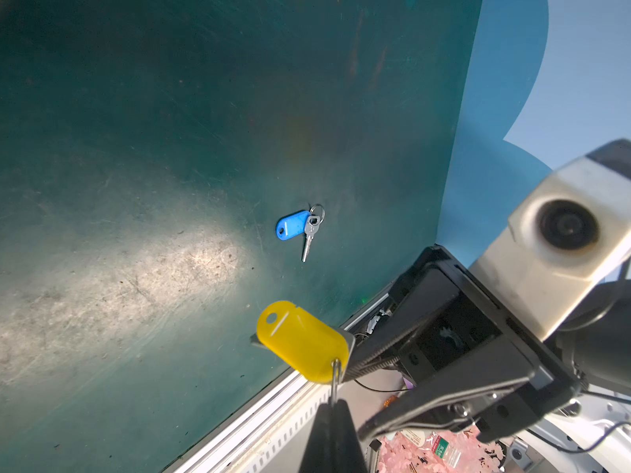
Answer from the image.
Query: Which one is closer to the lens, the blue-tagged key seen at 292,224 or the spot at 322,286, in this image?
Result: blue-tagged key seen at 292,224
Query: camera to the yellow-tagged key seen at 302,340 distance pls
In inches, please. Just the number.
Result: 4.5
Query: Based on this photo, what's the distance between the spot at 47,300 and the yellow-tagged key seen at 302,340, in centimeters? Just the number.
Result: 16.1
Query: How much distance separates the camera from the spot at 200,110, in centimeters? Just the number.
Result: 19.9
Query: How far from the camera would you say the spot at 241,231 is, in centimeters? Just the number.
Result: 24.6
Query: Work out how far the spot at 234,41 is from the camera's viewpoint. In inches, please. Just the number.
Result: 8.0
